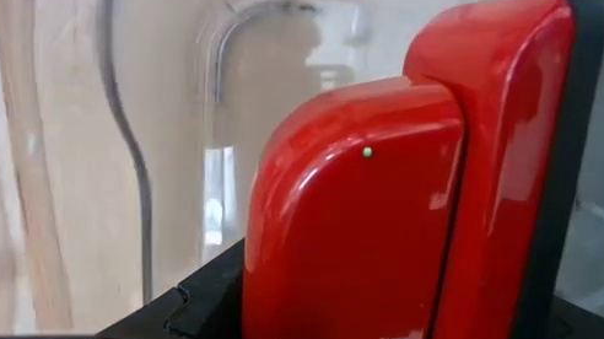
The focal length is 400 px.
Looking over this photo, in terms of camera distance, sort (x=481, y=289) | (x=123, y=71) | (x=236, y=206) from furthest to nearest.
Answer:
(x=236, y=206)
(x=123, y=71)
(x=481, y=289)

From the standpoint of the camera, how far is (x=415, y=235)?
0.196 feet

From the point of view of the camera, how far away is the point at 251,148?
17.8cm

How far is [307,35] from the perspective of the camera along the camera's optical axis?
166 millimetres

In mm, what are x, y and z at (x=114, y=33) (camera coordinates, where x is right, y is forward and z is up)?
(-72, 154, 52)

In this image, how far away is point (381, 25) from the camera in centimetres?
17.0

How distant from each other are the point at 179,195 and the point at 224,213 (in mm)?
21

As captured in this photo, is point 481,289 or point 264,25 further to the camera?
point 264,25

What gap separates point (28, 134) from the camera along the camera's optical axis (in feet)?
0.525

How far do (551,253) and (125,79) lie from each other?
15.6 centimetres

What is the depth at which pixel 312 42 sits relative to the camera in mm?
168

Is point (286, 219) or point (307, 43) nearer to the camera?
point (286, 219)

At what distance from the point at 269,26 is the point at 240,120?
0.133 feet

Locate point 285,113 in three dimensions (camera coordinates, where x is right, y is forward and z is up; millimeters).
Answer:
(-7, 175, 24)

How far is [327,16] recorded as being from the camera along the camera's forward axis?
165mm

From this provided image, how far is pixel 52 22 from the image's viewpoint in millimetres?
149

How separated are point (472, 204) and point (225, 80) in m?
0.130

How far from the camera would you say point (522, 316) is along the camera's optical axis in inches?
2.36

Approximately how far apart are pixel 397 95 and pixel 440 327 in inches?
1.48

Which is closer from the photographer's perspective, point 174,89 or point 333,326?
point 333,326

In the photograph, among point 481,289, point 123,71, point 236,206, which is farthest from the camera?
point 236,206

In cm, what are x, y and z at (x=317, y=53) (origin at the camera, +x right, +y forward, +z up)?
(0.6, 16.9, 4.8)

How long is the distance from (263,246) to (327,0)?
131 mm
